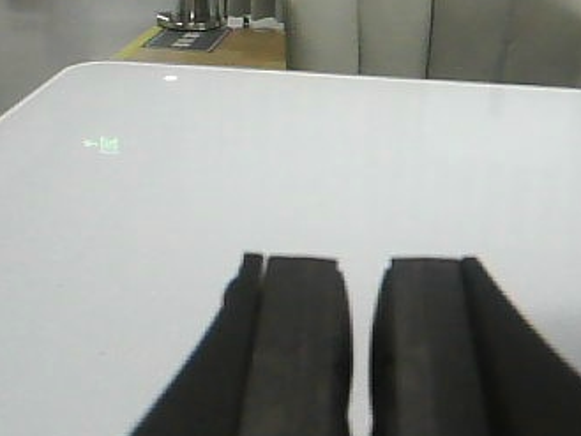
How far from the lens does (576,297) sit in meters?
0.523

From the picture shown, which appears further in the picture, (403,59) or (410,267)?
(403,59)

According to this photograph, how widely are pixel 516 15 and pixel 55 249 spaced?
2.886 ft

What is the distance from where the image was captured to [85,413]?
42.8 cm

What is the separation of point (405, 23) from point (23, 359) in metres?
0.941

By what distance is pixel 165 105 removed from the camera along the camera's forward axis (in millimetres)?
804

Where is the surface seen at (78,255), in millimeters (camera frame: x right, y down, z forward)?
(-129, 22, 558)

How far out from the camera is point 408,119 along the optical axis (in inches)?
31.20

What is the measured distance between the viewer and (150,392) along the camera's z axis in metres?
0.442

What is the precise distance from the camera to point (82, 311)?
503 mm

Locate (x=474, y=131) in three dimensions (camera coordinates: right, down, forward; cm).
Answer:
(16.5, -7.7, 77.0)

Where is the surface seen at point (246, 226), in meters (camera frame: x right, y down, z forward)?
(-0.030, 0.006, 0.596)

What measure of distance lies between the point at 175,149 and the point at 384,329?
24.24 inches

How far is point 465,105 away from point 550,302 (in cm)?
35.3

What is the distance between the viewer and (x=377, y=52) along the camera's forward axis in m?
1.279

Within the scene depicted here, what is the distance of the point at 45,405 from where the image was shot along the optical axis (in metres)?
0.433

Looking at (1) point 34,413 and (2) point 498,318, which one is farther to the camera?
(1) point 34,413

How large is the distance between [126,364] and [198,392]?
379 mm

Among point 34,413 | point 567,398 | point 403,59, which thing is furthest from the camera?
point 403,59

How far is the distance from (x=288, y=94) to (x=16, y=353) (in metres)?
0.442

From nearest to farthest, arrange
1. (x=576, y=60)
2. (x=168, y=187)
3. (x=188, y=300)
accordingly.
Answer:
(x=188, y=300)
(x=168, y=187)
(x=576, y=60)

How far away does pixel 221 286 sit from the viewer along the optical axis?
1.730 feet

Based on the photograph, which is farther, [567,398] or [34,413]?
[34,413]
